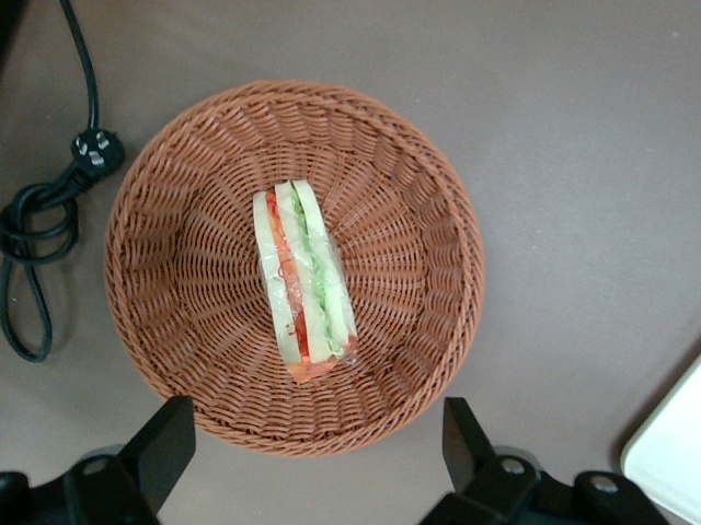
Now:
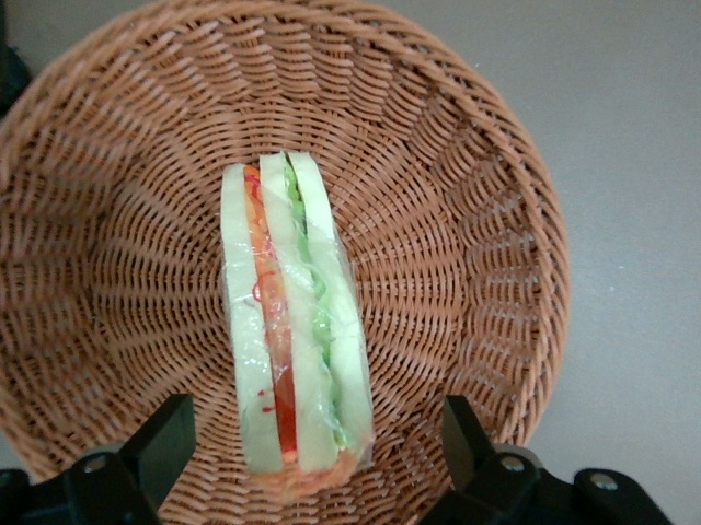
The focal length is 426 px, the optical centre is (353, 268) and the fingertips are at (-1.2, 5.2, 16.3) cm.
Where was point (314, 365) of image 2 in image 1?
[315, 309]
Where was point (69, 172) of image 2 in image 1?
[158, 208]
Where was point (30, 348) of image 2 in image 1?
[147, 321]
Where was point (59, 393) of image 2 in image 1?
[167, 348]
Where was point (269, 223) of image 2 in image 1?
[284, 229]
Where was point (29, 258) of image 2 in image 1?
[140, 265]
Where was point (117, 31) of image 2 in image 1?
[181, 122]
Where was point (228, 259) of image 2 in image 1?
[262, 254]
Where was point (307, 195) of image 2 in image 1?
[306, 209]
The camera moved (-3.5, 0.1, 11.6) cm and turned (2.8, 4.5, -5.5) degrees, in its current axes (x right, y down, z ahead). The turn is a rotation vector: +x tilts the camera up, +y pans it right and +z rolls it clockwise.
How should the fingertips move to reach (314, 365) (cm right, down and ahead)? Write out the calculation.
Match in image 1: (315, 309)
Lens distortion: small
Corrected for the turn = (315, 309) rotated by (-2.8, -4.5, 5.5) degrees = (276, 325)
Shift in y = 325 - 365 = -40 px
Pixels from centre = 325 - 268 = 57 px
Depth = (focal length * move down - pixels from centre * move ahead) / shift = (426 * 0.1 - 57 * 11.6) / (-40) = (42.6 - 661.2) / (-40) = -618.6 / (-40) = 15.5 cm
Right of the camera = (x - centre x) * depth / focal length = (314 - 353) * 15.5 / 426 = -1.4 cm
Down from the camera = (y - centre y) * depth / focal length = (365 - 268) * 15.5 / 426 = 3.5 cm
Offset = (right, down, depth) - fingertips = (-1.4, 3.5, 15.5) - (-1.2, 5.2, 16.3) = (-0.2, -1.7, -0.8) cm
If I closed now, would that point be between the fingertips? no
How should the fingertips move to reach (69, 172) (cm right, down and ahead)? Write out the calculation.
Match in image 1: (158, 208)
Lens distortion: small
Corrected for the turn = (158, 208) rotated by (-2.8, -4.5, 5.5) degrees = (124, 207)
Shift in x = 124 - 69 = 55 px
Pixels from centre = 124 - 353 = -229 px
Depth = (focal length * move right - pixels from centre * move ahead) / shift = (426 * (-3.5) - (-229) * 11.6) / 55 = (-1491 - (-2656.4)) / 55 = 1165.4 / 55 = 21.2 cm
Right of the camera = (x - centre x) * depth / focal length = (69 - 353) * 21.2 / 426 = -14.1 cm
Down from the camera = (y - centre y) * depth / focal length = (172 - 268) * 21.2 / 426 = -4.8 cm
Offset = (right, down, depth) - fingertips = (-14.1, -4.8, 21.2) - (-1.2, 5.2, 16.3) = (-12.9, -10.0, 4.9) cm
If I closed now, would that point be between the fingertips? no
